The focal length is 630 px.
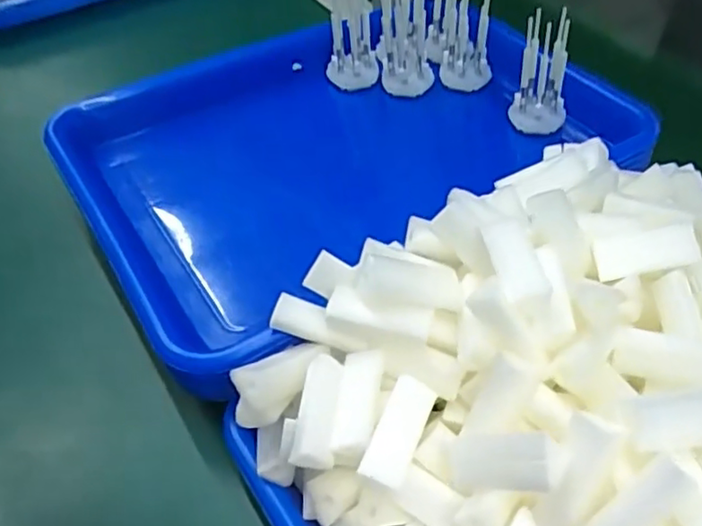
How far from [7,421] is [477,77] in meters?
0.38

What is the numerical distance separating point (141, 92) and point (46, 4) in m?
0.30

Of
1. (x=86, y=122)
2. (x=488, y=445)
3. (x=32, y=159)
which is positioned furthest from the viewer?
(x=32, y=159)

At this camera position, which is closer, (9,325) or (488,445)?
(488,445)

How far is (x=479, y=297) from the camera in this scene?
0.25 metres

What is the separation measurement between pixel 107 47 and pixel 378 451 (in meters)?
0.56

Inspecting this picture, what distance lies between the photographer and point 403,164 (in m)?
0.51

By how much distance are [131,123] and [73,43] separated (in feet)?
0.84

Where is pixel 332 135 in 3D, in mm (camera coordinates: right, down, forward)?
(-13, -98, 503)

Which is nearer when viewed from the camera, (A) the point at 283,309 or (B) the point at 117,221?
(A) the point at 283,309

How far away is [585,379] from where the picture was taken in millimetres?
245

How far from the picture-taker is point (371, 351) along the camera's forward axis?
0.898 feet

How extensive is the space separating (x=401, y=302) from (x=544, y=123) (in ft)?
0.74

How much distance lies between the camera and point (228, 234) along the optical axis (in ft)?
1.70

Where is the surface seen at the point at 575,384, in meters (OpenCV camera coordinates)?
(0.092, 0.050, 0.246)

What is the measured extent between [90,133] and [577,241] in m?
0.33

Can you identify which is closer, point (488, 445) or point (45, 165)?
point (488, 445)

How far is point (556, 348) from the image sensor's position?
0.25 meters

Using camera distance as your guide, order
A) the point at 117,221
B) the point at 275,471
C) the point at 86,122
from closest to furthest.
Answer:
the point at 275,471 → the point at 117,221 → the point at 86,122

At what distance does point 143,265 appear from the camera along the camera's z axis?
362mm

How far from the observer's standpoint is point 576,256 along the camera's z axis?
0.953ft

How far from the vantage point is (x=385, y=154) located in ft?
1.66

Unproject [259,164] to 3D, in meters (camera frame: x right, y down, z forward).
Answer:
(-0.069, -0.075, 0.507)
